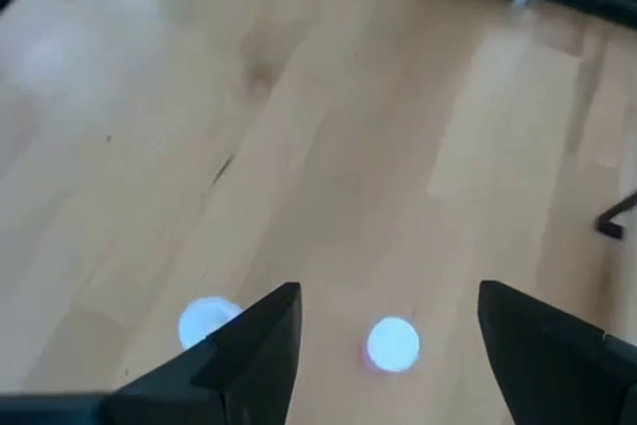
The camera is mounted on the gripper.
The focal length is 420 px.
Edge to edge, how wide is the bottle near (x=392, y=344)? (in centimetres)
3
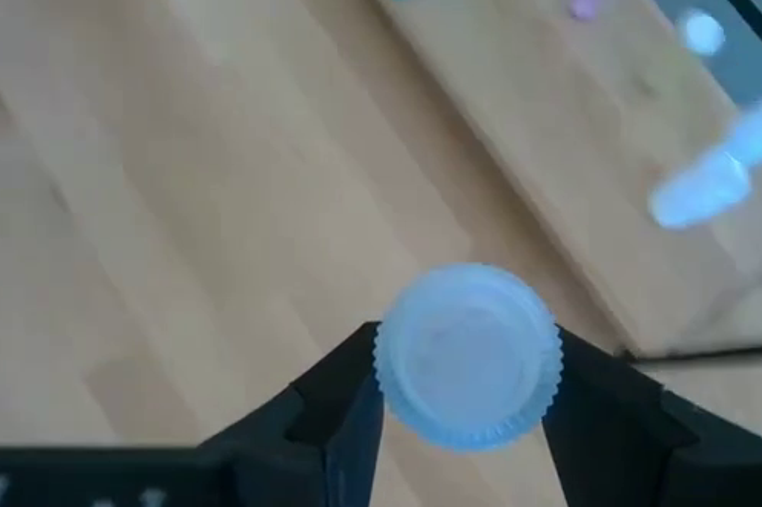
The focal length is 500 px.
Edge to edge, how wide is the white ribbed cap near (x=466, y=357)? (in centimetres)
3
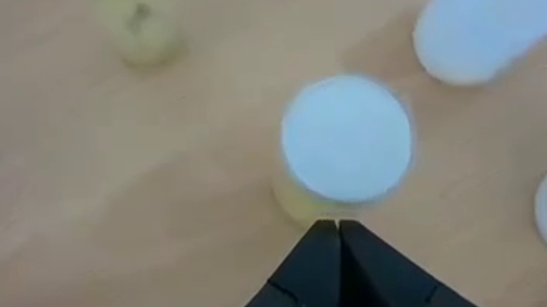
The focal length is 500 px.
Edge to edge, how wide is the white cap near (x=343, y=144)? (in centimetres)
3
